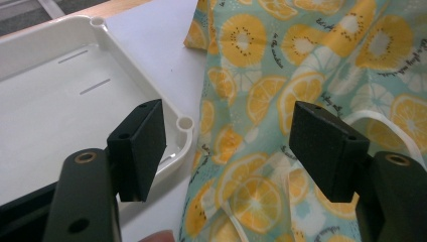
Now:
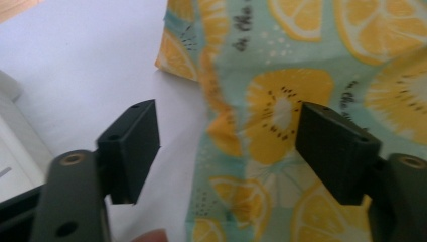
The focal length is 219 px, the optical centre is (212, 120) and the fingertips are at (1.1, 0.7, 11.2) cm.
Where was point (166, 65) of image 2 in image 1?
[190, 40]
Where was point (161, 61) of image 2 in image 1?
[188, 38]
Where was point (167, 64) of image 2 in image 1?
[191, 39]
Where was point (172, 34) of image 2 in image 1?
[196, 20]
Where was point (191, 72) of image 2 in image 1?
[203, 41]
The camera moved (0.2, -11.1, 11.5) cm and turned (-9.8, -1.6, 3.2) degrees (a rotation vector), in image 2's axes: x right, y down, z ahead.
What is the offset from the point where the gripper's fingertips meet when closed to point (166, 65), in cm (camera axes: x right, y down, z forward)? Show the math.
Match in image 1: (190, 40)
Lens distortion: small
Corrected for the turn = (190, 40) rotated by (9.8, 1.6, -3.2) degrees = (189, -4)
Disparity in y = -4 - 65 = -69 px
Pixels from centre = -4 - 120 = -124 px
Depth = (focal length · move down - pixels from centre · move ahead) / disparity = (219 · (-11.1) - (-124) · 11.5) / (-69) = (-2430.9 - (-1426)) / (-69) = -1004.9 / (-69) = 14.6 cm
Right of the camera = (x - centre x) · depth / focal length = (166 - 212) · 14.6 / 219 = -3.1 cm
Down from the camera = (y - centre y) · depth / focal length = (65 - 120) · 14.6 / 219 = -3.7 cm
Offset = (right, down, depth) - fingertips = (-3.1, -3.7, 14.6) - (1.1, 0.7, 11.2) = (-4.2, -4.4, 3.4) cm
If I closed now, would that point be between the fingertips? no
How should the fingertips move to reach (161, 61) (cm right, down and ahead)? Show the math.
Match in image 1: (188, 38)
Lens distortion: small
Corrected for the turn = (188, 38) rotated by (9.8, 1.6, -3.2) degrees = (186, -6)
Disparity in y = -6 - 61 = -67 px
Pixels from centre = -6 - 120 = -126 px
Depth = (focal length · move down - pixels from centre · move ahead) / disparity = (219 · (-11.1) - (-126) · 11.5) / (-67) = (-2430.9 - (-1449)) / (-67) = -981.9 / (-67) = 14.7 cm
Right of the camera = (x - centre x) · depth / focal length = (161 - 212) · 14.7 / 219 = -3.4 cm
Down from the camera = (y - centre y) · depth / focal length = (61 - 120) · 14.7 / 219 = -4.0 cm
Offset = (right, down, depth) - fingertips = (-3.4, -4.0, 14.7) - (1.1, 0.7, 11.2) = (-4.5, -4.7, 3.5) cm
If I closed now, would that point be between the fingertips? no
